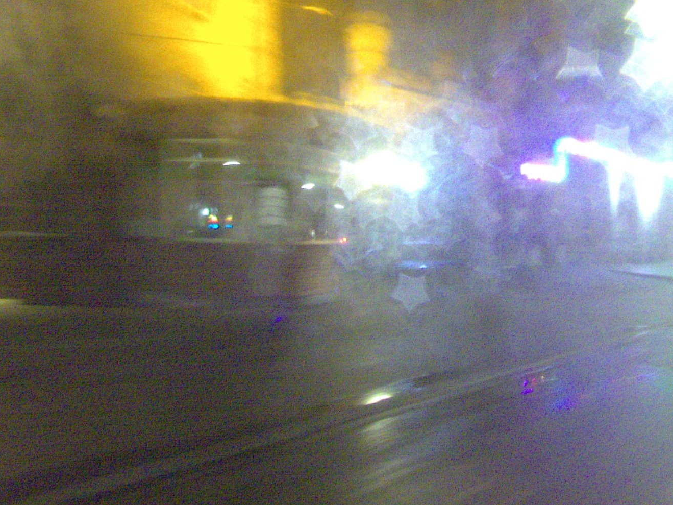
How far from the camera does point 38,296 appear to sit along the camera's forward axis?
8344 mm

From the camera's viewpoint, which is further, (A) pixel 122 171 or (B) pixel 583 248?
(B) pixel 583 248

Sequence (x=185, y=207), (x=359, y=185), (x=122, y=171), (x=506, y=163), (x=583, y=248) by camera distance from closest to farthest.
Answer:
(x=122, y=171), (x=185, y=207), (x=359, y=185), (x=506, y=163), (x=583, y=248)

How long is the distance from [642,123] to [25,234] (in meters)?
26.7

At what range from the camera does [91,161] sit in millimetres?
8719

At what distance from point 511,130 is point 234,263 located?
536 inches

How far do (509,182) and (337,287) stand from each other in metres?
9.99

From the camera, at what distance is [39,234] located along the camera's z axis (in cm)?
831

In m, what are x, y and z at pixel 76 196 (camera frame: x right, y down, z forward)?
(-4.33, -0.91, 8.51)

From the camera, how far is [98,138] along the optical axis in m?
8.84

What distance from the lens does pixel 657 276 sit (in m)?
17.5

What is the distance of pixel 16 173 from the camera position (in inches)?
326

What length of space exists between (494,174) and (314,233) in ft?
36.1

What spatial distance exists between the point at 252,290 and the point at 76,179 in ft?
11.2

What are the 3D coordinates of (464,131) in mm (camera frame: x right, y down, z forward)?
(4479, -4061, 17566)

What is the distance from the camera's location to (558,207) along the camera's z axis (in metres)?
20.2

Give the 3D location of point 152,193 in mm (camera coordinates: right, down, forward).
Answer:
(-3482, -1072, 9631)

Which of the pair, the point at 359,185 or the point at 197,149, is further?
the point at 359,185

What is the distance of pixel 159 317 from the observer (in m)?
7.84

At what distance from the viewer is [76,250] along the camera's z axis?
8.46 meters

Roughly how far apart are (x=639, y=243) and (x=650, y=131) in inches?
232

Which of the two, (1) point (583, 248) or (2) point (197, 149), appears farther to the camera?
(1) point (583, 248)

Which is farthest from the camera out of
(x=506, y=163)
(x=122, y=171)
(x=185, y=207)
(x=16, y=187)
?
(x=506, y=163)
